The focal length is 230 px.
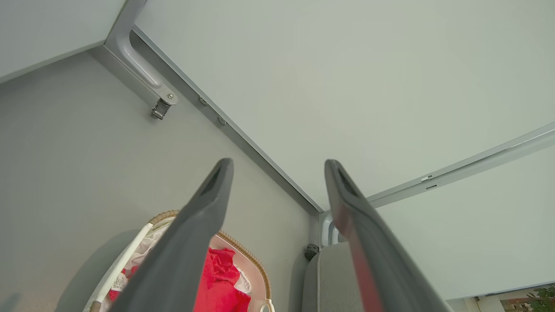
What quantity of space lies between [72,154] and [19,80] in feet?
0.589

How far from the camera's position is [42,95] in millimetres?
433

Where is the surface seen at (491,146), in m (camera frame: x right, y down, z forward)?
(0.656, -0.030, 0.687)

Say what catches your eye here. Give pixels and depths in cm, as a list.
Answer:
- clothing (220, 292): 42.8 cm

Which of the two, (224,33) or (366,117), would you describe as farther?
(366,117)

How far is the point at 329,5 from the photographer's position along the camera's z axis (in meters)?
0.516

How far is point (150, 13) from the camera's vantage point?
57.7 centimetres

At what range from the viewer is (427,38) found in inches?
20.77

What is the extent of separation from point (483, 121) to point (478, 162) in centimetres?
16.7

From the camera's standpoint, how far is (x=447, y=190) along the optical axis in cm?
81.3

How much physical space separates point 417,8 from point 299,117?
0.384 metres

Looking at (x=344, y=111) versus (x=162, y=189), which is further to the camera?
(x=344, y=111)

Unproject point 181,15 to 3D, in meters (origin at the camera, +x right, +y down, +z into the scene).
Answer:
(-0.247, -0.364, 0.571)

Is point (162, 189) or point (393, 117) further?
point (393, 117)

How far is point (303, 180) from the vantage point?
878 millimetres

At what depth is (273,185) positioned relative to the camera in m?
0.914

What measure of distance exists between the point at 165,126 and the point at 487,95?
2.875 feet

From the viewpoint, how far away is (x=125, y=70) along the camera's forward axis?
1.989 feet
